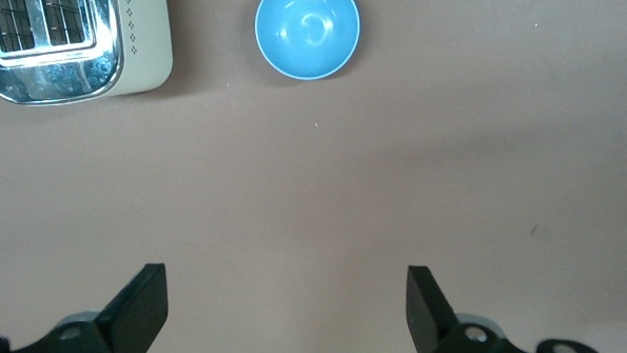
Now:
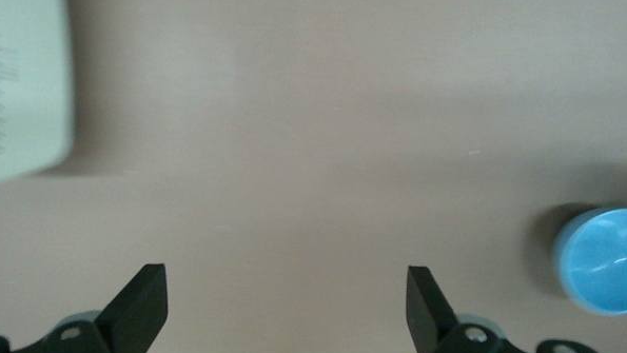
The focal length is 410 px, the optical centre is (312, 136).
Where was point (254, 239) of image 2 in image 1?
[342, 134]
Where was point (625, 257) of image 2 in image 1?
out of view
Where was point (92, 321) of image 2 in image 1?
on the gripper
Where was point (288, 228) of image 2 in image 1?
[371, 119]
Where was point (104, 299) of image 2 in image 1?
[215, 206]
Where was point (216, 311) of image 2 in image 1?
[315, 204]
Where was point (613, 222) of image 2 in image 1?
out of view
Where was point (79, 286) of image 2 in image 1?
[192, 196]
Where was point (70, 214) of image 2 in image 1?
[177, 132]
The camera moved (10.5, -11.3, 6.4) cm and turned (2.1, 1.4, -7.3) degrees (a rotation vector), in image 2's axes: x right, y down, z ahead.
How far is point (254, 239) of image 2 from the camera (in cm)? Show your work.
Same point in image 1: (342, 134)
Lens distortion: small
Corrected for the turn = (342, 134) rotated by (-2.1, -1.4, 7.3) degrees = (331, 152)
Shift in y = 152 - 239 = -87 px
Pixels from centre = 152 - 136 = 16 px
Depth = (focal length * move down - pixels from centre * move ahead) / shift = (410 * (-11.3) - 16 * 6.4) / (-87) = (-4633 - 102.4) / (-87) = -4735.4 / (-87) = 54.4 cm
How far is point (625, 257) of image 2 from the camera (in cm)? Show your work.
Same point in image 1: out of view, so can't triangulate
Depth ≈ 52.4 cm
